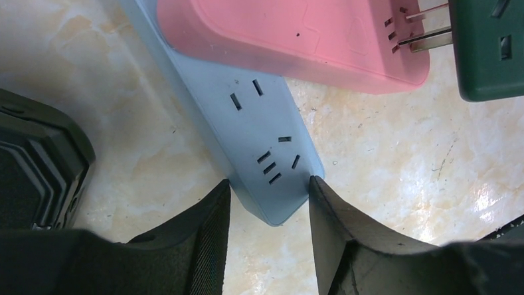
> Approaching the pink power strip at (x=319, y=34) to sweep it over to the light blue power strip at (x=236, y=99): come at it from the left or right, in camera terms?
right
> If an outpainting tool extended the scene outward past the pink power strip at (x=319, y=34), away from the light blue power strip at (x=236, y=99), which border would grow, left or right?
right
